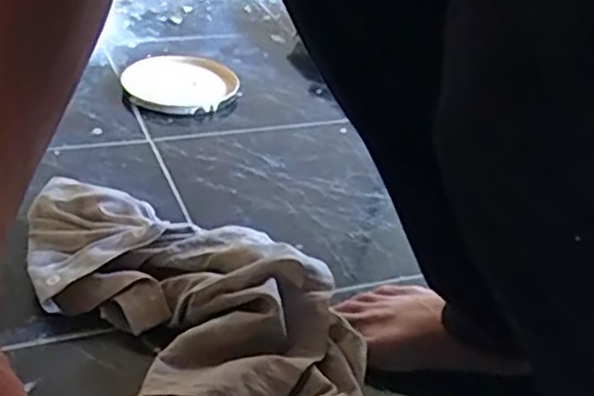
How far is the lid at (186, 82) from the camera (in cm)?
88.5
